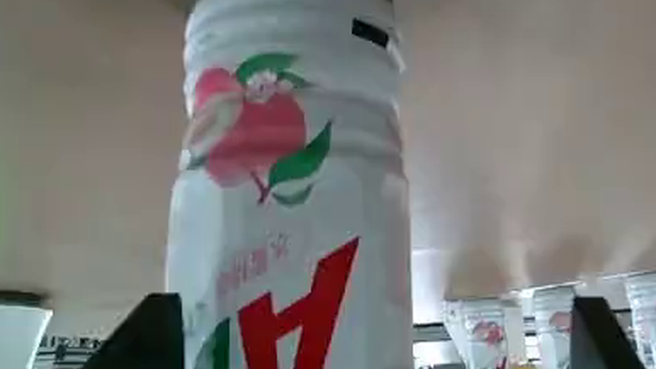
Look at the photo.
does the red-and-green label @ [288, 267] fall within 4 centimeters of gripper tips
Yes
